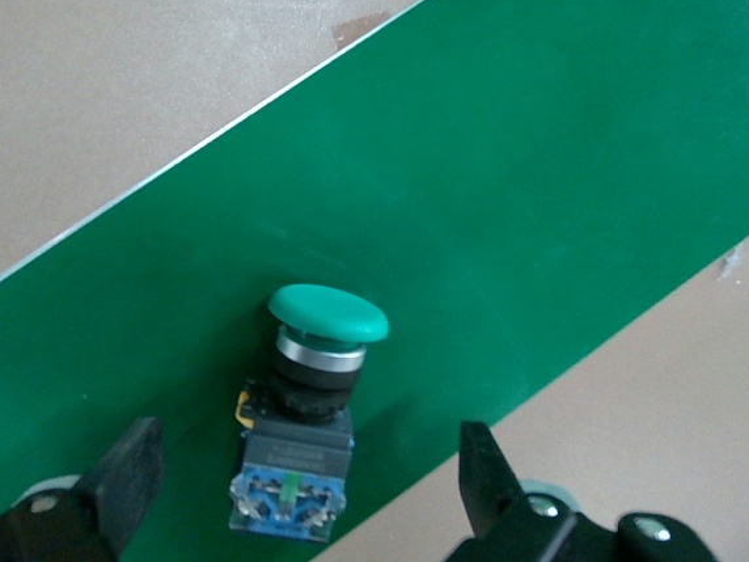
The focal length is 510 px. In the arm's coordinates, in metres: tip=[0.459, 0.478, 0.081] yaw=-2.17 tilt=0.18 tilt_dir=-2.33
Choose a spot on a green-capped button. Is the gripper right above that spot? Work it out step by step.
Green-capped button: pixel (307, 418)
Going straight down, the gripper lands at: (315, 434)
Gap right in the image ≈ -0.003 m
Gap up in the image ≈ 0.006 m
Image right, in the arm's axes = (cos(yaw), sin(yaw)) = (cos(-2.17), sin(-2.17)) = (-0.564, -0.826)
Image up, in the arm's axes = (-sin(yaw), cos(yaw)) = (0.826, -0.564)
Move = gap right × image right + gap up × image up = -0.003 × (-0.564, -0.826) + 0.006 × (0.826, -0.564) = (0.007, -0.001) m
New position = tip + move = (0.459, 0.478) + (0.007, -0.001) = (0.466, 0.477) m
Distance to move = √(0.007² + (-0.001)²) = 0.007 m
Lined up (within 0.02 m)? 0.007 < 0.02, so yes
